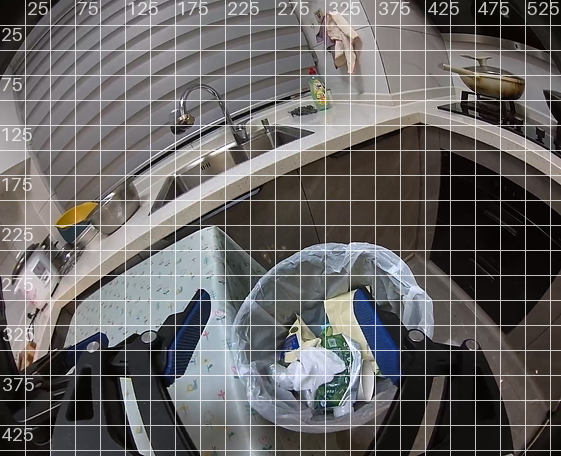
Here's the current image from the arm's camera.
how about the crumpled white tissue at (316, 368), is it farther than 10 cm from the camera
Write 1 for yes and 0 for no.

1

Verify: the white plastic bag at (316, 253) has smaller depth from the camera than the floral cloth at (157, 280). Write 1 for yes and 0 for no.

1

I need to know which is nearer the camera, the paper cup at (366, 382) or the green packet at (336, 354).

the paper cup

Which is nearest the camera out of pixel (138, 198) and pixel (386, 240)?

pixel (138, 198)

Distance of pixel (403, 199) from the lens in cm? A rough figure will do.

76 cm

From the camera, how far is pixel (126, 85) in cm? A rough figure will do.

65 cm

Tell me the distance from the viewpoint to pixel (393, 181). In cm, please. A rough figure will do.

69 cm

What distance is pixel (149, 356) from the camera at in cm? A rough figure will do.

6 cm

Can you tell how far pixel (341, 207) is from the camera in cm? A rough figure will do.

67 cm

